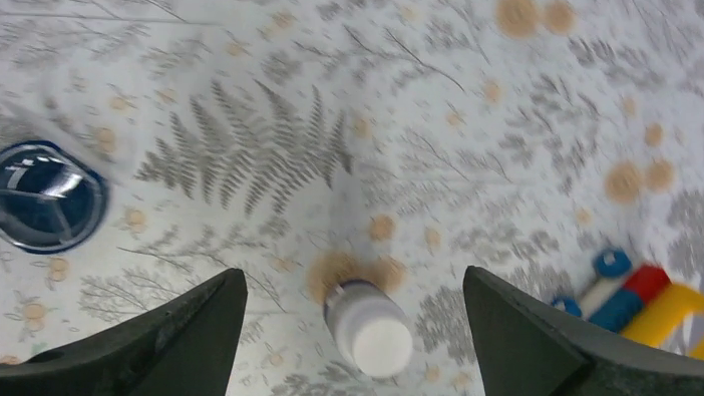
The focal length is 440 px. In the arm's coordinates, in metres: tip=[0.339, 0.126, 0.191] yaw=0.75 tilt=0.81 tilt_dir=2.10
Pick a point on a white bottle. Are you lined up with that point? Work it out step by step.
White bottle: at (365, 319)
Going straight down, the gripper lands at: (303, 227)
Offset right in the image: about 0.031 m
Offset up in the image: about -0.051 m
Image right, in the arm's axes = (cos(yaw), sin(yaw)) = (cos(0.75), sin(0.75)) = (0.732, 0.682)
Image up, in the arm's axes = (-sin(yaw), cos(yaw)) = (-0.682, 0.732)
Move = offset right * image right + offset up * image up = 0.031 * (0.732, 0.682) + (-0.051) * (-0.682, 0.732) = (0.057, -0.016) m
Goal = tip + move = (0.339, 0.126) + (0.057, -0.016) = (0.396, 0.110) m
Distance to move = sqrt(0.057^2 + (-0.016)^2) = 0.059 m
Lined up (within 0.02 m)? 0.059 >= 0.02, so no
